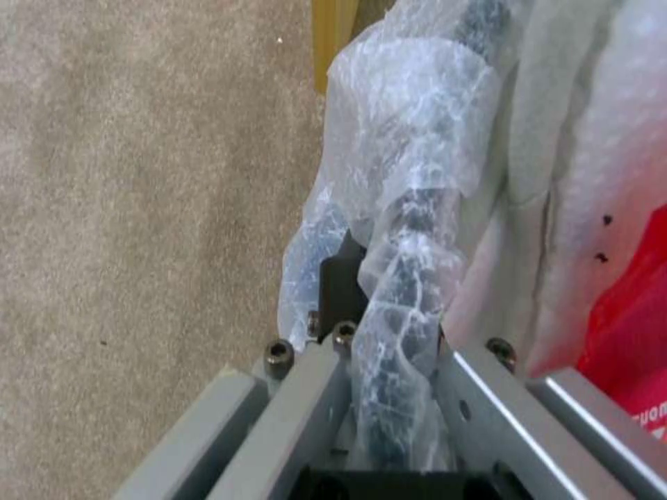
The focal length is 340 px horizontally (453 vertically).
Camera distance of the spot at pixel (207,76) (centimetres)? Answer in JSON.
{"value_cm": 38.3}
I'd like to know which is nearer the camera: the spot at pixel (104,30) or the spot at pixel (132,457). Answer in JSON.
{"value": "spot at pixel (132,457)"}
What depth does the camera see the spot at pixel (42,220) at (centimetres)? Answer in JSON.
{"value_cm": 35.1}
